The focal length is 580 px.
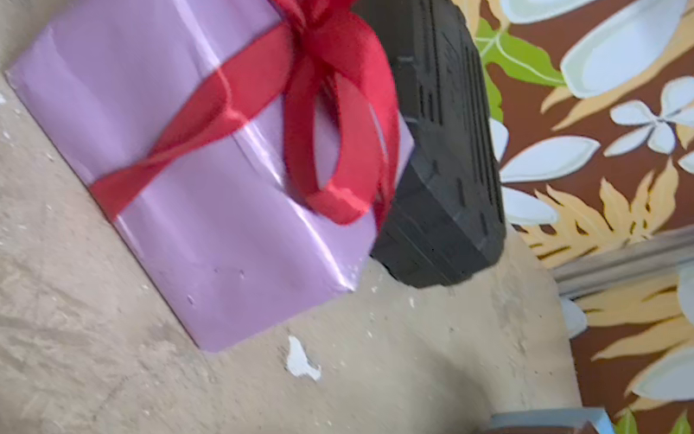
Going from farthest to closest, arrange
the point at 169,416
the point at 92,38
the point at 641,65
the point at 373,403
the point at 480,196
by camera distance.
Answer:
the point at 641,65, the point at 480,196, the point at 373,403, the point at 169,416, the point at 92,38

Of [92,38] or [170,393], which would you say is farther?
[170,393]

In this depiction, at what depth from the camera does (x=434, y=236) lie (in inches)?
15.83

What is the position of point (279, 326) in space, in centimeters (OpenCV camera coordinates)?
(-3.6, 5.4, 30.7)

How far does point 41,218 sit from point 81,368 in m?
0.055

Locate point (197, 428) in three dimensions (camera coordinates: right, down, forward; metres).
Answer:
(-0.061, 0.083, 0.230)

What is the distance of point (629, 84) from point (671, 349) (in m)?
0.328

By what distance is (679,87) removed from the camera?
0.705 m

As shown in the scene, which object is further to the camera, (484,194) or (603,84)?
(603,84)

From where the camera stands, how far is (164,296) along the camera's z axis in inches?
9.22

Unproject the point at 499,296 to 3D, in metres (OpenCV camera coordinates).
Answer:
(0.140, 0.078, 0.645)

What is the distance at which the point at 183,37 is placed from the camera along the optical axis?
185mm

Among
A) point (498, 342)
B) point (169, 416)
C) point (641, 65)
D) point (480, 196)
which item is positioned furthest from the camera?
point (641, 65)

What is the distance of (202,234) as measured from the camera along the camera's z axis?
0.700ft

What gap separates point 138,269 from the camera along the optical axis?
0.760ft

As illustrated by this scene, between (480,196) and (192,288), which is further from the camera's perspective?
(480,196)

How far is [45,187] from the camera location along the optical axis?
20.3 centimetres

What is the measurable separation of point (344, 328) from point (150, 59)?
21.8cm

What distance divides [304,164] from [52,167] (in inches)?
3.90

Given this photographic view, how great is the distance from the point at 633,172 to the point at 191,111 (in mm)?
698

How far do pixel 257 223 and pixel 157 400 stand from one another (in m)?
0.079

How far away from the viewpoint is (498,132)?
0.729m

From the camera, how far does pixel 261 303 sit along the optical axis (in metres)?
0.222
